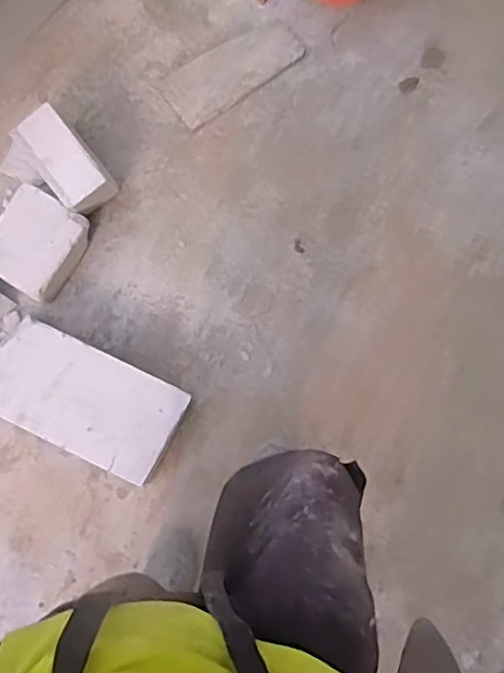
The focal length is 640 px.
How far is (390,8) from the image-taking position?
156.8 cm

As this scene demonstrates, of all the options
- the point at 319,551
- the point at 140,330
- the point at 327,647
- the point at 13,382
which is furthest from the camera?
the point at 140,330

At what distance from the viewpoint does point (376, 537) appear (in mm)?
1361

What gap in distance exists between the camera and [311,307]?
141.5cm

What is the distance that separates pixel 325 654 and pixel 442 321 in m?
0.983

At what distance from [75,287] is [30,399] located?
0.918 feet

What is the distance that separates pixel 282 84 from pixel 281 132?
118 millimetres

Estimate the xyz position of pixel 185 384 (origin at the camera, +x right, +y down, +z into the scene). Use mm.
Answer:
(-145, 102, 1377)

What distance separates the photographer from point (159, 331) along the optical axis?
138.4cm

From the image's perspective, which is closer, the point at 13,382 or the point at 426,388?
the point at 13,382

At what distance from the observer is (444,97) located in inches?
59.01

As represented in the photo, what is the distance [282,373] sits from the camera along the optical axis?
4.585ft

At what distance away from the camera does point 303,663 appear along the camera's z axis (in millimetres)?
546

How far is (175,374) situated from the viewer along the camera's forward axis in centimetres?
137.7

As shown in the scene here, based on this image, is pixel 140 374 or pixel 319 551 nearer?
pixel 319 551

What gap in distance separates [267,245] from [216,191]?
173 millimetres

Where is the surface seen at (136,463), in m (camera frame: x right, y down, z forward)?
(-0.226, 0.246, 1.243)

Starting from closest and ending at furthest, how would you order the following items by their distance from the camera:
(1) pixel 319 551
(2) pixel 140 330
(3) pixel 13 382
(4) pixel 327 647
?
(4) pixel 327 647, (1) pixel 319 551, (3) pixel 13 382, (2) pixel 140 330

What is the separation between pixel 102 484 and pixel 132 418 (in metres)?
0.193

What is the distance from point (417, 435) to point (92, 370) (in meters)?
0.698

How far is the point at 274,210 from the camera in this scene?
1.462m

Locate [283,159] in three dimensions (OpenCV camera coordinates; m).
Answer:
(0.073, -0.415, 1.482)

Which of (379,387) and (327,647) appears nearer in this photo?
(327,647)
